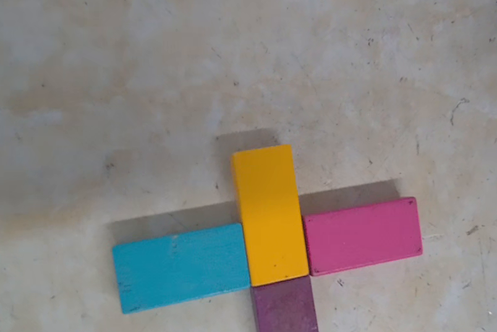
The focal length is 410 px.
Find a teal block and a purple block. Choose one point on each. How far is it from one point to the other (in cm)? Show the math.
Teal block: at (189, 266), depth ≈ 18.9 cm
Purple block: at (284, 302), depth ≈ 19.8 cm
Difference across the image ≈ 4.7 cm
Depth difference = 19.8 - 18.9 = 0.9 cm
Total distance = √(difference across the image² + depth difference²) = √(4.7² + 0.9²) = 4.8 cm
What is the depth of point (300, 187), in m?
0.213
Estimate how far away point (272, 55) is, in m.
0.211
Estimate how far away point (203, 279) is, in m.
0.191
